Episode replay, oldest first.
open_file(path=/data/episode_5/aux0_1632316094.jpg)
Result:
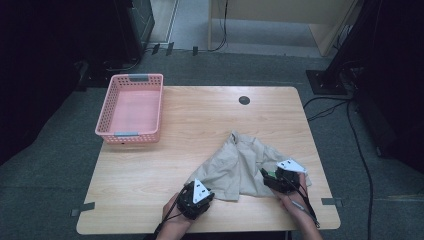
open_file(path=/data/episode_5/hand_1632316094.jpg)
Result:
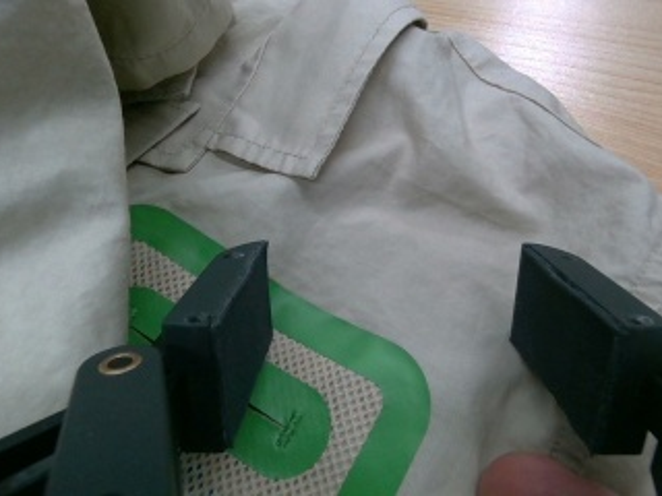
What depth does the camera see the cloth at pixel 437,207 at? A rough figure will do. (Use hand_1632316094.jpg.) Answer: 125 mm
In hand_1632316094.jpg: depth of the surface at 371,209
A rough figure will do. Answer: 127 mm
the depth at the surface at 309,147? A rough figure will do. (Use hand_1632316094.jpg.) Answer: 136 mm
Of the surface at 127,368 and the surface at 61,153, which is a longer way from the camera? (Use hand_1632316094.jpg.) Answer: the surface at 61,153
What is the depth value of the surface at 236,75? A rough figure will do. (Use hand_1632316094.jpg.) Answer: 165 mm
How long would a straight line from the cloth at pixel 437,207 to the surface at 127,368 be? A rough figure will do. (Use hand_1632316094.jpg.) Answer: 89 mm
